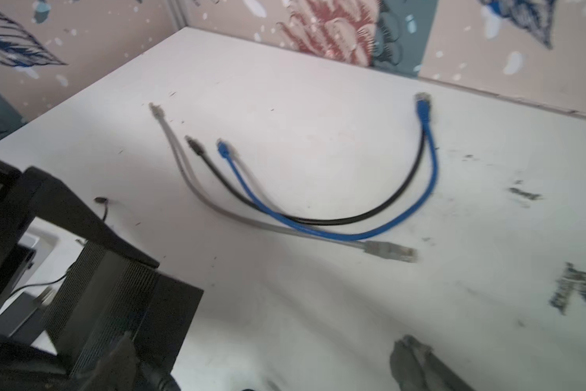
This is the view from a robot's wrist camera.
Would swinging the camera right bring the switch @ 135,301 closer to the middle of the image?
no
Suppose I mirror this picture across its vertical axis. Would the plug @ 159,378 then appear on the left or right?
right
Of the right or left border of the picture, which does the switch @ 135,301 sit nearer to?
left
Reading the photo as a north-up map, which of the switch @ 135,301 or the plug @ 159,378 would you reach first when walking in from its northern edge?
the switch
